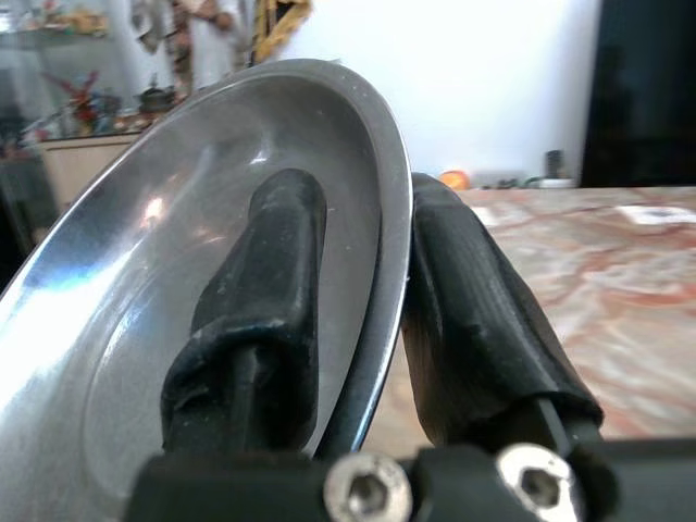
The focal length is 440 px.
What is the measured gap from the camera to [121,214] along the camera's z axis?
205 millimetres

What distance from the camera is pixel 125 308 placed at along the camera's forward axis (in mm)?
192

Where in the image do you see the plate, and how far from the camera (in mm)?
[141, 282], 196 mm

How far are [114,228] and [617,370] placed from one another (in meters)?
0.33

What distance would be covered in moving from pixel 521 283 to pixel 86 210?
205mm

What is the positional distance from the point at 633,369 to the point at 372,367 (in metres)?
0.32

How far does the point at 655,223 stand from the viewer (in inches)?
24.15

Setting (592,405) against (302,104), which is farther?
(302,104)

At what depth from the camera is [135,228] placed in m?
0.20

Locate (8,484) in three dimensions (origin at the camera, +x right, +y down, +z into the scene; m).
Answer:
(-0.116, 0.079, 0.148)

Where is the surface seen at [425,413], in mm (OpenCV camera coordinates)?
(13, 25, 69)

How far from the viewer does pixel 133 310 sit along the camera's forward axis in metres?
0.19

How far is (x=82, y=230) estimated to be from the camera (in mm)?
204

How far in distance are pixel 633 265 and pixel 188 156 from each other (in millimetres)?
490

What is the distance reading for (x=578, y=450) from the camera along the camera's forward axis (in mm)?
61

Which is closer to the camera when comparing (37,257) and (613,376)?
(37,257)

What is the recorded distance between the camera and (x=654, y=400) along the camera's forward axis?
271 millimetres

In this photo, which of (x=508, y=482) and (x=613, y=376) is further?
(x=613, y=376)
